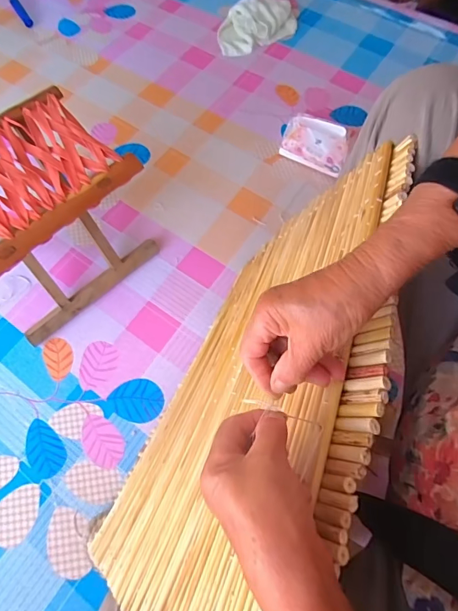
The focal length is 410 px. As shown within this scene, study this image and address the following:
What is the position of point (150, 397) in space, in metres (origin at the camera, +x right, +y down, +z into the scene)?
(-0.131, 0.146, 0.681)

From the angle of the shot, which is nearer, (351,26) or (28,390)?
(28,390)

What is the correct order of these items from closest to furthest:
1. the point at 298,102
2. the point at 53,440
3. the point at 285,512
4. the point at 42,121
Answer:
the point at 285,512
the point at 42,121
the point at 53,440
the point at 298,102

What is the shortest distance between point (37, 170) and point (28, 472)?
449 millimetres

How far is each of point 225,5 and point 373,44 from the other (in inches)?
15.29

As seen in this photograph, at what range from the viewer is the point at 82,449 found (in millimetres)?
648

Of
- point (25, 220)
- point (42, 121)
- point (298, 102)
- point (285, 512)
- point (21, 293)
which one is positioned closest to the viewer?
point (285, 512)

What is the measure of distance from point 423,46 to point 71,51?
0.882 m

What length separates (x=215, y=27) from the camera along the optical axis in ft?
3.218

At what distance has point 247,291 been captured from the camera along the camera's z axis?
2.062 feet

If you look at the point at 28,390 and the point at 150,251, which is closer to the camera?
the point at 28,390

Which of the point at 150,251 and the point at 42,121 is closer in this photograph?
the point at 42,121

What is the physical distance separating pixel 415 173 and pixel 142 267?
0.499 meters

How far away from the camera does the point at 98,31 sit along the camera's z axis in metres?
0.971

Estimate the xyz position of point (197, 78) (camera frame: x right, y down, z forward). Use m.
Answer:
(-0.078, -0.545, 0.925)

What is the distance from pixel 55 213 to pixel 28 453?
0.377 metres

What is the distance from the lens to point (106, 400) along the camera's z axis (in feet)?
2.219

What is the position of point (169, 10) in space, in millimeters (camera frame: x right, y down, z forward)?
(-160, -787, 1004)

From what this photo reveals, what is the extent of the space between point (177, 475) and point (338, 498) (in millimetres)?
230

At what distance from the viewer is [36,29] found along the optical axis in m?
0.941

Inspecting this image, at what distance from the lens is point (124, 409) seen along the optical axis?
0.672 m

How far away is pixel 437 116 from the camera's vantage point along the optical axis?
392 mm

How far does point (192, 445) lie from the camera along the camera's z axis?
1.590 feet
